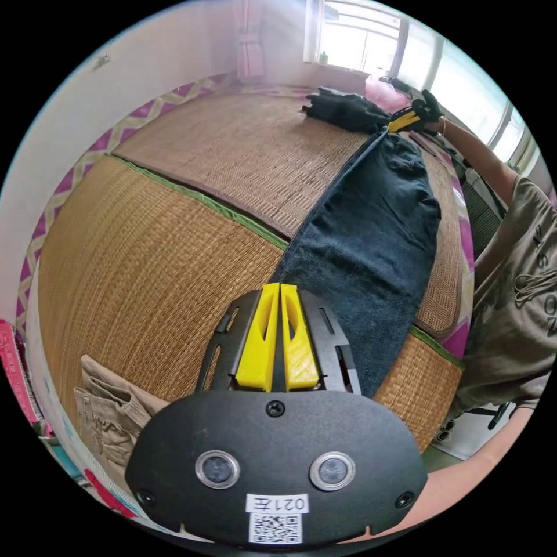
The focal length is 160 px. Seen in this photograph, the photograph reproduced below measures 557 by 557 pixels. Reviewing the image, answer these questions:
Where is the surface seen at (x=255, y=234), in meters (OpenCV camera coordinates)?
(-0.052, -0.109, 0.348)

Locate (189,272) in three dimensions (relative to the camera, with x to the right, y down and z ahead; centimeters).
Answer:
(-19.1, -2.5, 31.7)

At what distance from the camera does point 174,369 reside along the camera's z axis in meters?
0.25

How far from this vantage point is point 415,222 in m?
0.36

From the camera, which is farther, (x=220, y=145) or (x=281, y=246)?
(x=220, y=145)

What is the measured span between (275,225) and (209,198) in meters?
0.21

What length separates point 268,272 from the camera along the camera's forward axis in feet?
1.06

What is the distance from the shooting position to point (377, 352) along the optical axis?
0.26 m

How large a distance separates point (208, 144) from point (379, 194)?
68.5 cm

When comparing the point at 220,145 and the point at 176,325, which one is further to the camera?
the point at 220,145

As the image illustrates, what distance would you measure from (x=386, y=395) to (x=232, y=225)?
1.644ft

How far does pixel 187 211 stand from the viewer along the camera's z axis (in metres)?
0.37

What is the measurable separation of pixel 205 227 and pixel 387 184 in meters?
0.55

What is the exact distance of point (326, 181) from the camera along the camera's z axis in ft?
1.36

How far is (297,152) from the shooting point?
0.46 m

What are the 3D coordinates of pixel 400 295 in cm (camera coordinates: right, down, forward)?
(25.9, 2.4, 29.6)

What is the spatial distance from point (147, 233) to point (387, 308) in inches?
24.15

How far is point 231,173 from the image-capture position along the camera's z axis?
421 millimetres

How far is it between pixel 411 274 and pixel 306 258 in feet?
0.86

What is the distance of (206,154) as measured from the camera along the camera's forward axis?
18.52 inches
